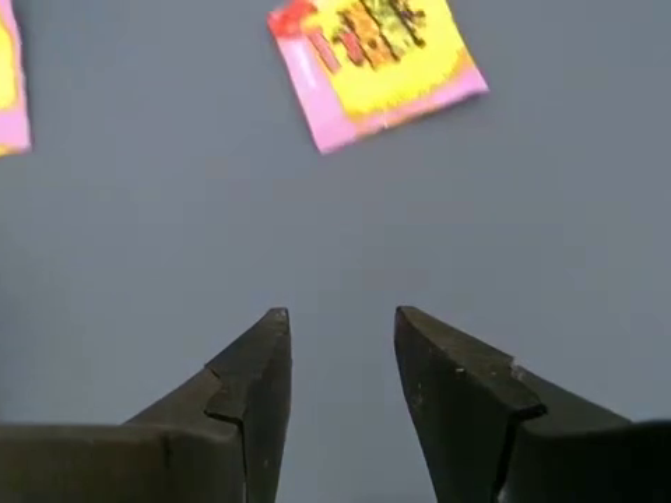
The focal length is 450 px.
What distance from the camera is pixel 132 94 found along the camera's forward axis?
20.4 cm

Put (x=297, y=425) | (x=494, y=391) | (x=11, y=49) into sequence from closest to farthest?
(x=494, y=391) → (x=297, y=425) → (x=11, y=49)

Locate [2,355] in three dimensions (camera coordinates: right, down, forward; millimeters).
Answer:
(-143, 45, 181)

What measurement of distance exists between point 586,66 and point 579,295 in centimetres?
10.4

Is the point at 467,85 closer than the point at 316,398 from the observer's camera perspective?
No

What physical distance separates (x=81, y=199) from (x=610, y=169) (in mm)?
232

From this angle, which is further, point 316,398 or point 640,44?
point 640,44

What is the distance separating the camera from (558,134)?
206 millimetres

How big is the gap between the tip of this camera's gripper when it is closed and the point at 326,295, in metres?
0.08

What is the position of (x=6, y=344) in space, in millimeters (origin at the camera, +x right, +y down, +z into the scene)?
(-141, 40, 182)

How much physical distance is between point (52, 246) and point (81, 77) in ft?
0.27

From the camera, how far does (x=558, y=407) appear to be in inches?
2.50

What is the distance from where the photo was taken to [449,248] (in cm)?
19.6

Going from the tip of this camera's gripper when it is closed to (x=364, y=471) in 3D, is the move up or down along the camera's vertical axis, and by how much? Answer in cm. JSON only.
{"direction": "down", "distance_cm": 6.7}

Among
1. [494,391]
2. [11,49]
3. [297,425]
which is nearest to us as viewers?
[494,391]

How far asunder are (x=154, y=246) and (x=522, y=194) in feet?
0.53

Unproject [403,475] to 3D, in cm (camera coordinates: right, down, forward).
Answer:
(2.6, 8.8, 18.0)

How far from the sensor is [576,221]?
0.20 metres

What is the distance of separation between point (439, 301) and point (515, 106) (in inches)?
3.69

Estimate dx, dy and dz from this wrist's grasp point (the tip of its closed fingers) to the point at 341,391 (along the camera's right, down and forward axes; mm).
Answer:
(1, 37, 74)

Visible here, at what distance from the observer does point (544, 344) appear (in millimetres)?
190

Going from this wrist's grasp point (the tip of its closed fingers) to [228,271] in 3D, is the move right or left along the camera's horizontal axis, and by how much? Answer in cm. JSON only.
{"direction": "left", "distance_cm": 4.7}

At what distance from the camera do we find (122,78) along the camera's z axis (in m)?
0.20

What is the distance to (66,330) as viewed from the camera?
0.18 m

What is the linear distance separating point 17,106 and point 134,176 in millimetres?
67

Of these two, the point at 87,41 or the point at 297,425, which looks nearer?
the point at 297,425

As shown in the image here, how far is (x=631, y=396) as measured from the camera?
188 millimetres
